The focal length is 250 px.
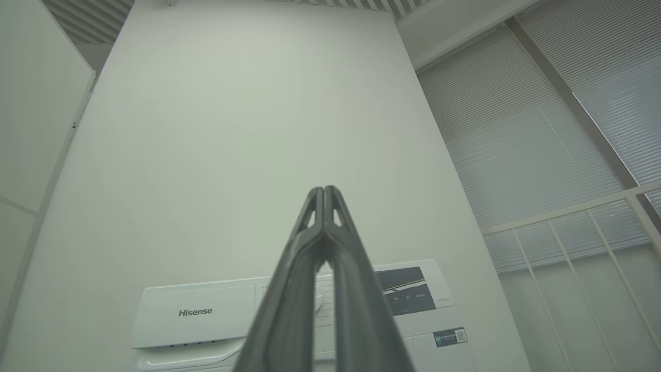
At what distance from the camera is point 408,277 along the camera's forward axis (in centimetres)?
54.3

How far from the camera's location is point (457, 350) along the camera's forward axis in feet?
1.564

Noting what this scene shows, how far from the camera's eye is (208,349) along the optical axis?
0.415 m

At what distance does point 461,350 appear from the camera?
1.562 feet

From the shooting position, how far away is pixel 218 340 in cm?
42.5

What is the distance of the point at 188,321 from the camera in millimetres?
431

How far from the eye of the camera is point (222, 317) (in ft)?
1.460

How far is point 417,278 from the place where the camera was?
1.782 ft

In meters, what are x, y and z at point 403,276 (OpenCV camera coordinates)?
(0.161, 0.210, 0.542)

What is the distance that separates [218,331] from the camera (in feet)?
1.413
